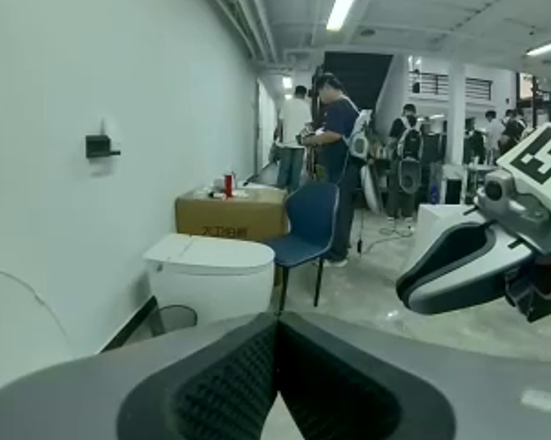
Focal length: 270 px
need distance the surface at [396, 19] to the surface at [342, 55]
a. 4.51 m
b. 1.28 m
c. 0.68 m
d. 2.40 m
b

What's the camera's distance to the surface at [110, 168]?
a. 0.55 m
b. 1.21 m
b

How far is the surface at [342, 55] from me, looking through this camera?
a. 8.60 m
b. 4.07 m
b

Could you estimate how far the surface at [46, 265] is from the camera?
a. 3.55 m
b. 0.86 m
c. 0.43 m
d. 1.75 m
b

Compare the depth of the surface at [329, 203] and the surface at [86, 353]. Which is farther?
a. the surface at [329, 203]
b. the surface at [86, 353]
a

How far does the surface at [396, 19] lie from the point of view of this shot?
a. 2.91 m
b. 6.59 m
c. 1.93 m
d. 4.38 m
a

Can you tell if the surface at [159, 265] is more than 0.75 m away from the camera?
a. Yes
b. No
a

